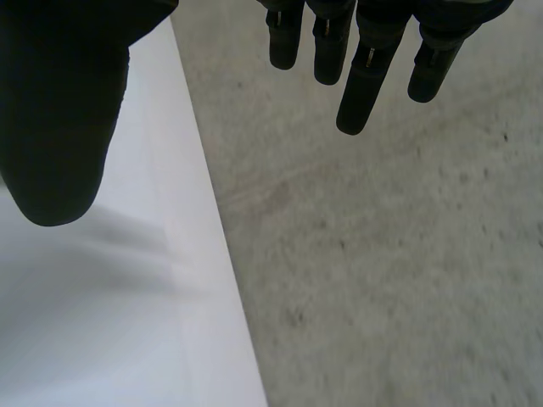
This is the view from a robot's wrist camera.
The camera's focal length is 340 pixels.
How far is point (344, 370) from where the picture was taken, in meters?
Somewhere near 0.431 meters.
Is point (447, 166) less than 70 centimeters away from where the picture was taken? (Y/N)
Y
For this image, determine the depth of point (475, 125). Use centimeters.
47.1 centimeters or so.
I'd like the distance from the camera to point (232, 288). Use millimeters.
495 millimeters.
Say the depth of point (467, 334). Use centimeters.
Estimated at 39.8 centimeters.
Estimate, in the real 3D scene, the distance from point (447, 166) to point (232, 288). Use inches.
Around 13.9 inches.
